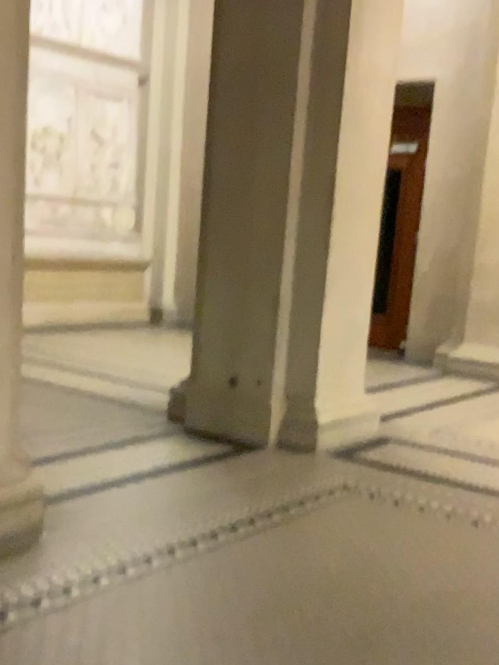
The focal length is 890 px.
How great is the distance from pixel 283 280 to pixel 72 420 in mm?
1388

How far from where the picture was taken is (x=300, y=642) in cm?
246

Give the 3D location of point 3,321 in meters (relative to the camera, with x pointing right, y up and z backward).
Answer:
(-0.87, 0.04, -3.14)

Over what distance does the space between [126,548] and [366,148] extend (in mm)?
2791

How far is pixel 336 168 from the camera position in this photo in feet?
15.8

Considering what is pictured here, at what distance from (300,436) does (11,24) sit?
2628 mm

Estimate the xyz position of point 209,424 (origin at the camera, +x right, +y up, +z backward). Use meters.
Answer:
(-0.22, -0.51, -4.93)

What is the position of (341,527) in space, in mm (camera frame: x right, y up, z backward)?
(361, -767, -3451)

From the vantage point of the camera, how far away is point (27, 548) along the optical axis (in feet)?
9.92

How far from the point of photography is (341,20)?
4661mm

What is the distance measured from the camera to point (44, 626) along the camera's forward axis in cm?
246

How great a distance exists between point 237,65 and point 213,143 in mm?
436

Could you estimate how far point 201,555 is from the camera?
3.04m

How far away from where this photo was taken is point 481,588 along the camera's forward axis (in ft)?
9.68

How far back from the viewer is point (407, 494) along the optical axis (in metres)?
3.95

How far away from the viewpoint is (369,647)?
247cm

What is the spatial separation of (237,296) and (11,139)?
82.7 inches
